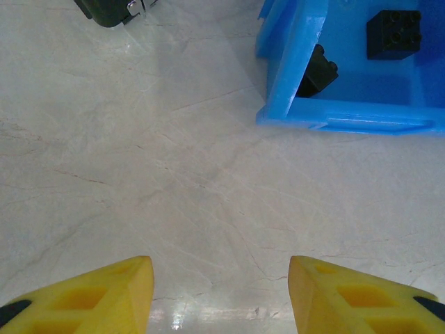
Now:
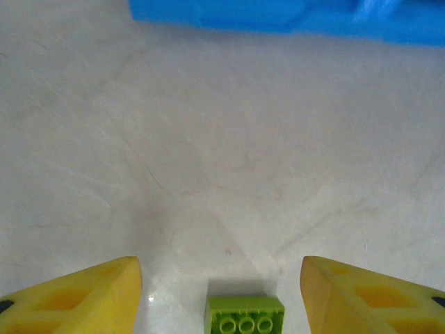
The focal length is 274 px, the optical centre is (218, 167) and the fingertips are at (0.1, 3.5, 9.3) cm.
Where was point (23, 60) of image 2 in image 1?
[152, 150]
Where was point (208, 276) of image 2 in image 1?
out of view
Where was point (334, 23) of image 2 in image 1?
out of view
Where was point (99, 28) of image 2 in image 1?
[218, 124]
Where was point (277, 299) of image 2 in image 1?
out of view
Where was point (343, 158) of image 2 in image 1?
out of view
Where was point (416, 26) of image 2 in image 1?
out of view
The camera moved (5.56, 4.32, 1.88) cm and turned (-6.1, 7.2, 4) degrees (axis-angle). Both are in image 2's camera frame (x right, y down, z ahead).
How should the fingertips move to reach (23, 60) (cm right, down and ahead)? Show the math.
In image 1: (152, 150)
Lens distortion: small
Without the rotation = (152, 150) rotated by (6.1, -7.2, -4) degrees = (111, 125)
Disparity in x = 111 - 23 = 88 px
Pixels from centre = 111 - 218 = -107 px
Depth = (focal length * move right - pixels from centre * move ahead) / disparity = (274 * 5.56 - (-107) * 1.88) / 88 = (1523.44 - (-201.16)) / 88 = 1724.6 / 88 = 19.6 cm
Right of the camera ≈ -14.2 cm
Down from the camera ≈ -7.7 cm
Offset = (right, down, depth) - fingertips = (-14.2, -7.7, 19.6) - (0.1, 3.5, 9.3) = (-14.3, -11.2, 10.3) cm
Is that point where the fingertips would close? no
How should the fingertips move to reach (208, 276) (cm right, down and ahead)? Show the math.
In image 1: out of view, so can't triangulate
Depth by eye ≈ 23.3 cm
Right of the camera = (x - centre x) * depth / focal length = (208 - 218) * 23.3 / 274 = -0.9 cm
Down from the camera = (y - centre y) * depth / focal length = (276 - 167) * 23.3 / 274 = 9.3 cm
Offset = (right, down, depth) - fingertips = (-0.9, 9.3, 23.3) - (0.1, 3.5, 9.3) = (-1.0, 5.8, 14.0) cm
Is that point where the fingertips would close? no
